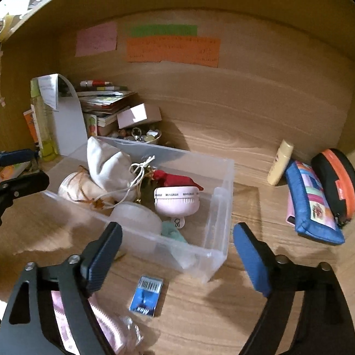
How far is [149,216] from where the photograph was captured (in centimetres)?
16.9

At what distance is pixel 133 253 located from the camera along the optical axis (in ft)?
0.618

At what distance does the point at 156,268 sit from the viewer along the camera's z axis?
0.183 meters

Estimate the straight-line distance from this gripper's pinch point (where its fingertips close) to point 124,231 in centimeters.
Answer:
5.5

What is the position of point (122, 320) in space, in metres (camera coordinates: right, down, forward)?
(-0.059, 0.152, 0.125)

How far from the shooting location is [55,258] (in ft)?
0.551

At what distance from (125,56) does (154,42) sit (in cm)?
7.7

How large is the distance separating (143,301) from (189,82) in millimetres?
371

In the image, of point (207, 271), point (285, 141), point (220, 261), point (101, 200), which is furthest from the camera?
point (285, 141)

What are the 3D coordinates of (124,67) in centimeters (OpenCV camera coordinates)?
(-12.1, -25.5, 31.8)

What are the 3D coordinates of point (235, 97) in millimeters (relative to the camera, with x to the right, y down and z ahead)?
(115, -161, 296)

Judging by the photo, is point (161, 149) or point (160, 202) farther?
point (161, 149)

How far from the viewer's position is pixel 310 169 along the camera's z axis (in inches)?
10.56

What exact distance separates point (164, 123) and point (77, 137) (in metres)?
0.203

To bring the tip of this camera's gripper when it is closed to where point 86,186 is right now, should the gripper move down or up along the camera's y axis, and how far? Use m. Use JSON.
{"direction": "up", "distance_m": 0.029}

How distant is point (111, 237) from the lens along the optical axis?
8.9 centimetres

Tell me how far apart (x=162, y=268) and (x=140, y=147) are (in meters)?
0.189

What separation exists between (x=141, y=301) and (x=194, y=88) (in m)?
0.365

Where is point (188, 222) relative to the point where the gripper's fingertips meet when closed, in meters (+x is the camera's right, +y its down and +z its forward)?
(0.016, 0.025, 0.113)

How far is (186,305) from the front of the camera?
148 millimetres

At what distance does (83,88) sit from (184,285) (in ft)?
1.481

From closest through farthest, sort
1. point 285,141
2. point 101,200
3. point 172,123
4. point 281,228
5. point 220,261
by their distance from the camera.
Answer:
1. point 220,261
2. point 101,200
3. point 281,228
4. point 285,141
5. point 172,123

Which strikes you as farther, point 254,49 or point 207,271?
point 254,49

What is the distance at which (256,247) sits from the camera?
7.9 cm

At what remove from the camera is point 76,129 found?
12.05 inches

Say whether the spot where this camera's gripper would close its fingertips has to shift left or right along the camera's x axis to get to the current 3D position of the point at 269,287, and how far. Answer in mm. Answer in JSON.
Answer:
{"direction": "right", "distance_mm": 40}

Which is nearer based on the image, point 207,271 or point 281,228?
point 207,271
